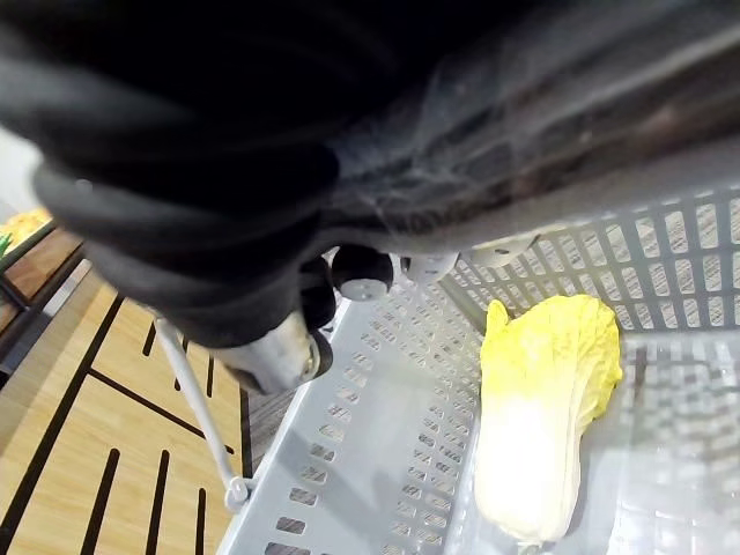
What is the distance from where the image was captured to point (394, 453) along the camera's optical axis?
24.5 centimetres

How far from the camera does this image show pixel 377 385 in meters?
0.240

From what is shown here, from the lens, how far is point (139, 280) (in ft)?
0.202

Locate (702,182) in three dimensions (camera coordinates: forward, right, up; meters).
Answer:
(0.046, 0.045, 0.015)

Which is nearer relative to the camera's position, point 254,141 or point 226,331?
point 254,141

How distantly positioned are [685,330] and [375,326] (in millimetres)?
216

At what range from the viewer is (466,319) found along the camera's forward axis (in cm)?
30.3

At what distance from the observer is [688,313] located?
9.22 inches

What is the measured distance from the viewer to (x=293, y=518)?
0.187 m

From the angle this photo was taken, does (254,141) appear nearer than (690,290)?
Yes

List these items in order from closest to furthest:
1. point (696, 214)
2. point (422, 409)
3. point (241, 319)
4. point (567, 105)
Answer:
point (567, 105), point (241, 319), point (696, 214), point (422, 409)

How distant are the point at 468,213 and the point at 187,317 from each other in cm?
5.7

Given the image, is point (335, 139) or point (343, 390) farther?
point (343, 390)

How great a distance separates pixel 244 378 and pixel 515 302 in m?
0.255

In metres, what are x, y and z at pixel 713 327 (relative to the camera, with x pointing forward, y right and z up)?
(0.235, 0.238, -0.024)

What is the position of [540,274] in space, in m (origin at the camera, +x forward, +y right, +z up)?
(0.265, 0.135, 0.013)

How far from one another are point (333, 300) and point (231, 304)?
0.138 feet

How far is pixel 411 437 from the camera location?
0.842ft

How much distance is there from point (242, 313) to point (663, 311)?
0.935 ft

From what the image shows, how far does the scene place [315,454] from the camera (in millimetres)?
202

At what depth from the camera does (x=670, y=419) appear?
23.5 cm

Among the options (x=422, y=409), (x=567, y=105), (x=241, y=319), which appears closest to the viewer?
(x=567, y=105)

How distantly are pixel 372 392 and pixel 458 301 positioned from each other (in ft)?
0.369
